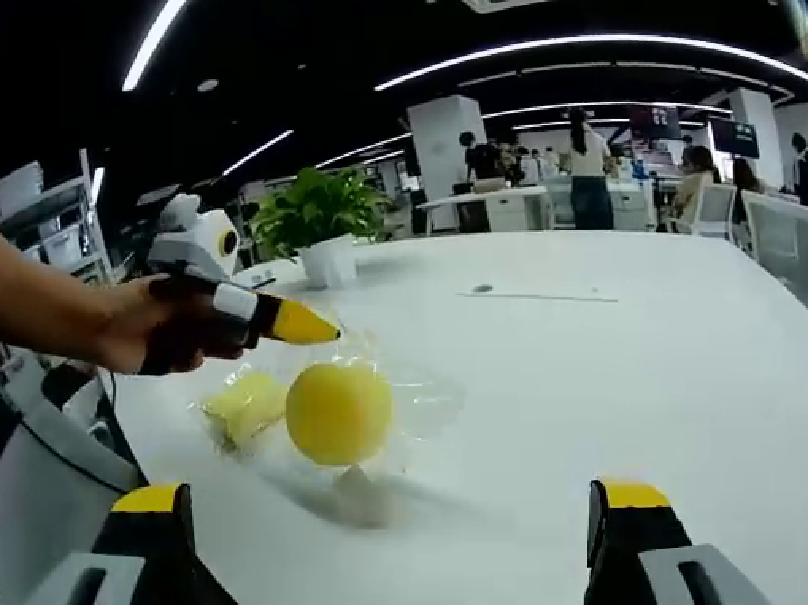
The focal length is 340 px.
Cutting a taut straight cable from the camera to each object, which object, the rounded yellow sample or the potted plant, gets the shorter cable?
A) the potted plant
B) the rounded yellow sample
Answer: B)
If the photo were flipped upside down, which of the rounded yellow sample or the potted plant would end up nearer the top edge?
A) the rounded yellow sample
B) the potted plant
Answer: A)
